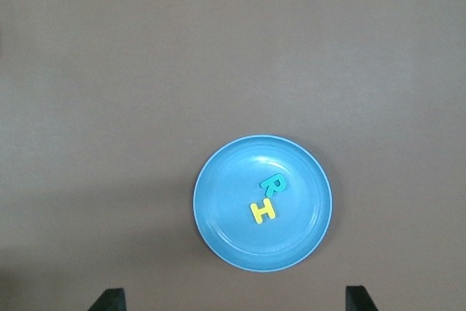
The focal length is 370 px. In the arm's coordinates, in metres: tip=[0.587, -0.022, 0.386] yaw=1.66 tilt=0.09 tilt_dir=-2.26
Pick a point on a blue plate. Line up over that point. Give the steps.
Blue plate: pixel (262, 197)
Going straight down, the gripper lands at: (267, 182)
Error right in the picture ≈ -0.008 m
Error up in the picture ≈ -0.021 m
Picture right, in the arm's axes = (cos(yaw), sin(yaw)) = (cos(1.66), sin(1.66)) = (-0.089, 0.996)
Picture up, in the arm's axes = (-sin(yaw), cos(yaw)) = (-0.996, -0.089)
Move = error right × picture right + error up × picture up = -0.008 × (-0.089, 0.996) + (-0.021) × (-0.996, -0.089) = (0.022, -0.006) m
New position = tip + move = (0.587, -0.022) + (0.022, -0.006) = (0.609, -0.028) m
Distance to move = √(0.022² + (-0.006)²) = 0.023 m
Lined up to begin with (within 0.02 m)? 0.023 ≥ 0.02, so no
